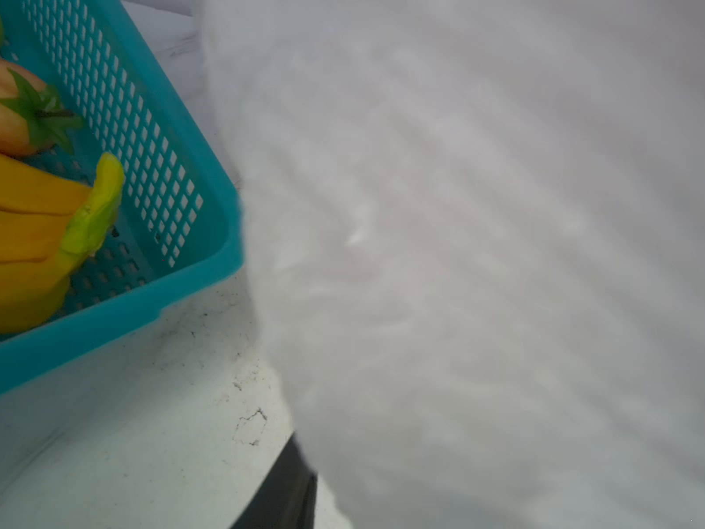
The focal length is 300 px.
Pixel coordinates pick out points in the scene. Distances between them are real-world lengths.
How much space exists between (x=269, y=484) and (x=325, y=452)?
0.475 feet

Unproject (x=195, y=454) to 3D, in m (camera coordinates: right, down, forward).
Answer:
(-0.105, 0.120, 0.209)

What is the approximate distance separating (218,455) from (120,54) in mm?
254

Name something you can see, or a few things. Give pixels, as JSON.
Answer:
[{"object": "bag", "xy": [506, 274]}]

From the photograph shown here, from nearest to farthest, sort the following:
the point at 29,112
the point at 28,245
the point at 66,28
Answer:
the point at 28,245 < the point at 29,112 < the point at 66,28

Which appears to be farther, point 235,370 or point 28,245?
point 235,370

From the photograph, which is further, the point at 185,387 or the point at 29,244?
the point at 185,387

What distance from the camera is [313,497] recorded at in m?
0.088

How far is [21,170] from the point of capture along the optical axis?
0.200 m

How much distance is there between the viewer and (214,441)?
217 mm

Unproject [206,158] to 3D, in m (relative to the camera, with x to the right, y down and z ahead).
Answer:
(-0.087, -0.060, 0.184)

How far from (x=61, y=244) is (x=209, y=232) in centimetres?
6.4

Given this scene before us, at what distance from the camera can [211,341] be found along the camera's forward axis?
242 millimetres

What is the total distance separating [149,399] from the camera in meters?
0.211

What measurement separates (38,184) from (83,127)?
0.253 feet

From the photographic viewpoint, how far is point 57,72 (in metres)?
0.258

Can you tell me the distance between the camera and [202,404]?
8.76 inches

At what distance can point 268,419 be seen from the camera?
0.779ft
